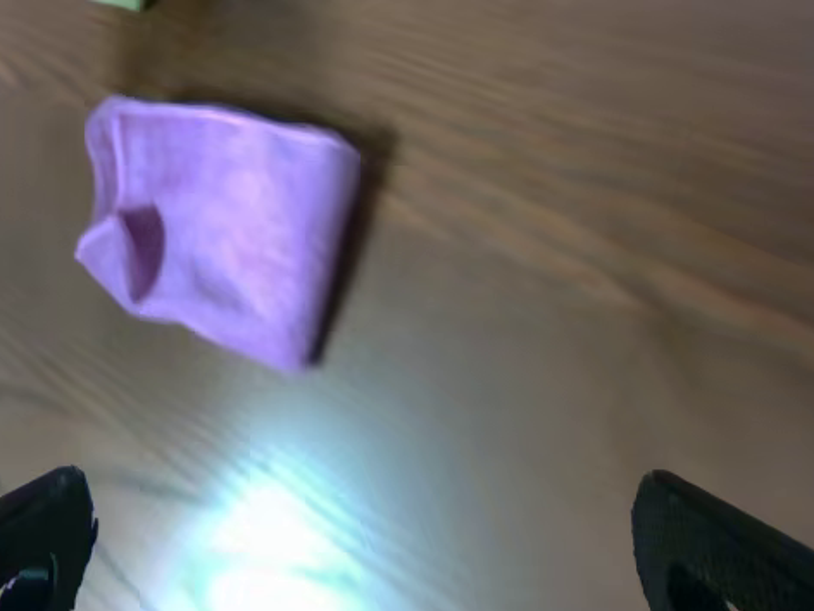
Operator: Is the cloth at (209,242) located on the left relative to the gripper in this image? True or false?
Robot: true
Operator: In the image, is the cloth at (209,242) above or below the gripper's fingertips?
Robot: above
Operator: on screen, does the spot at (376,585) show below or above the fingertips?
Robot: below
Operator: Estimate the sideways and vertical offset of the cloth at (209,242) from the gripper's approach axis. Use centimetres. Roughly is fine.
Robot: left 8 cm and down 2 cm
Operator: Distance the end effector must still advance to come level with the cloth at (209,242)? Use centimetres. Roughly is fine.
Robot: 22 cm
